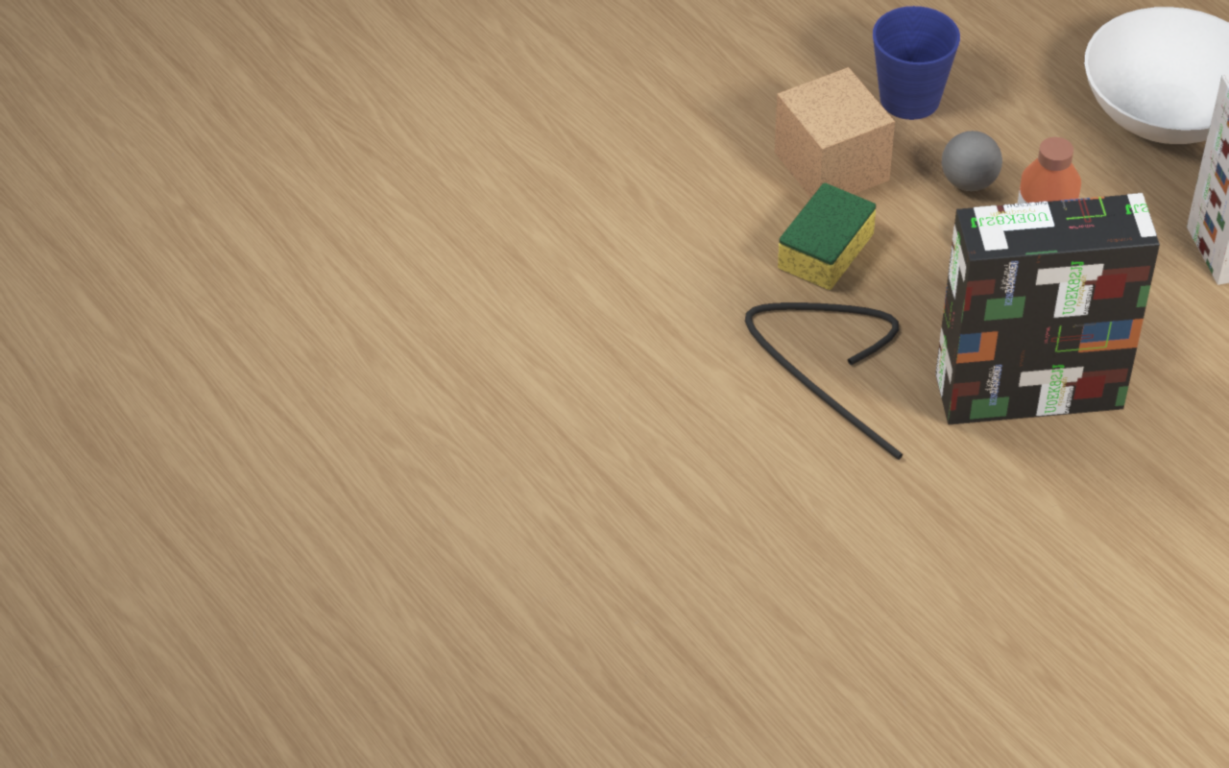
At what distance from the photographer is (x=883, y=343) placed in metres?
2.205

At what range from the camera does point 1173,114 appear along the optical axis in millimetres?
2392

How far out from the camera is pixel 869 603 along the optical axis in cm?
202.8

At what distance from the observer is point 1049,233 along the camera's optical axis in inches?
78.99

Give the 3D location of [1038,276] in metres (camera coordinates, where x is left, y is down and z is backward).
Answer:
(-0.346, -0.088, -2.012)

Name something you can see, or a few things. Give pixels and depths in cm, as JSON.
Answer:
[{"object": "box", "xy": [833, 133], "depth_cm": 227.6}, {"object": "bowl", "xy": [1160, 71], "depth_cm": 242.7}]

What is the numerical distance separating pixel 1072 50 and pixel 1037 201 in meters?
0.318

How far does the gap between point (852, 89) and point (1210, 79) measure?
374 millimetres

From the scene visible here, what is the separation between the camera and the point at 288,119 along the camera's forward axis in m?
2.414

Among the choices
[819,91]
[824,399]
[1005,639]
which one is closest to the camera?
[1005,639]

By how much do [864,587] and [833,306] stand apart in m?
0.308

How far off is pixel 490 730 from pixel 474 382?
0.364 metres

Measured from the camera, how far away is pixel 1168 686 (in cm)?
197.0

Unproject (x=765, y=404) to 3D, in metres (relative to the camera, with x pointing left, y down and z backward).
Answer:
(-0.133, 0.018, -2.168)

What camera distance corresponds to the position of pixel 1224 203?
7.214ft

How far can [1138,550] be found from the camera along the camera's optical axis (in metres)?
2.058

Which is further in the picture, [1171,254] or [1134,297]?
[1171,254]

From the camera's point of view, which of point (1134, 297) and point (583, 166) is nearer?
point (1134, 297)
